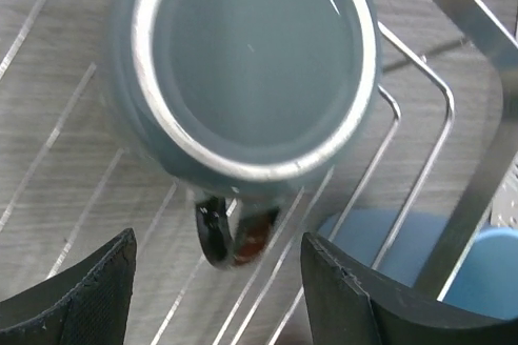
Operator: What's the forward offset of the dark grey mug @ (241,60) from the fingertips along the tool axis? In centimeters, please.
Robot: The dark grey mug @ (241,60) is 1.8 cm ahead.
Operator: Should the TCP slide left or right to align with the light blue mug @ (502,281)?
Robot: For the light blue mug @ (502,281), it's right.
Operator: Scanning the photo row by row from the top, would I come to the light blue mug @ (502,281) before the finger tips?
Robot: No.
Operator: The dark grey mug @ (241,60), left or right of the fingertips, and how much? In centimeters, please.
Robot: It's 0.6 cm to the right.
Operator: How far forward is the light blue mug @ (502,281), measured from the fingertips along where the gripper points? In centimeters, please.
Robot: That'd be 1.1 cm.
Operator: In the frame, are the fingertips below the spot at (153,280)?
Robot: No.
